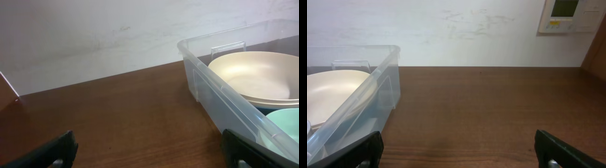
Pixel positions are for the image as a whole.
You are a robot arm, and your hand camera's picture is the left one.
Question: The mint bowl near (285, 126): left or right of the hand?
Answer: Right

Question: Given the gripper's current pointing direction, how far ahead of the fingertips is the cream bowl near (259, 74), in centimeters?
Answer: Approximately 27.7 centimeters

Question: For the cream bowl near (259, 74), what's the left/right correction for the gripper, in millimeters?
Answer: Right: 273 millimeters

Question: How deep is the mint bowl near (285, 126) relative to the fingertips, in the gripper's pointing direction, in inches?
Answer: Approximately 3.9 inches

